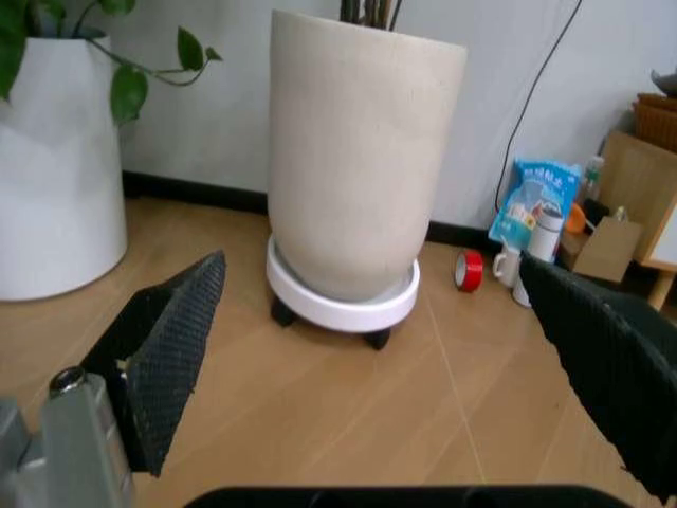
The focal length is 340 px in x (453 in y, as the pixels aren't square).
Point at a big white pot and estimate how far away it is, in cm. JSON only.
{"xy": [363, 97], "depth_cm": 55.8}
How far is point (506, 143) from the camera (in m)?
1.131
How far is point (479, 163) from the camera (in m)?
1.157
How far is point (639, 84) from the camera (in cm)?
106.1
